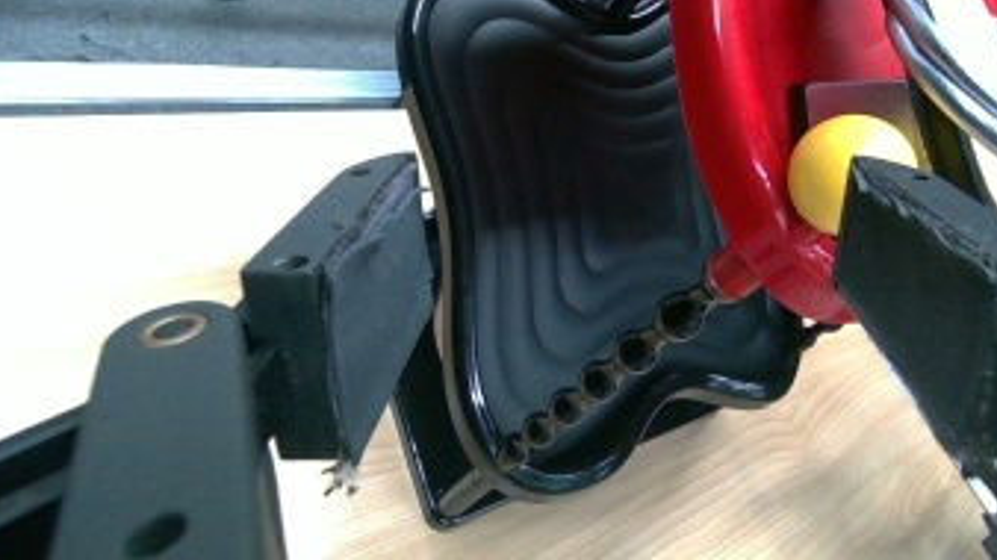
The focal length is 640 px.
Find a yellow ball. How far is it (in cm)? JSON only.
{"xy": [848, 137], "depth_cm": 16.2}
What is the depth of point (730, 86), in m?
0.177
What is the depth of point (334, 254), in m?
0.077
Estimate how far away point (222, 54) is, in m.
1.282
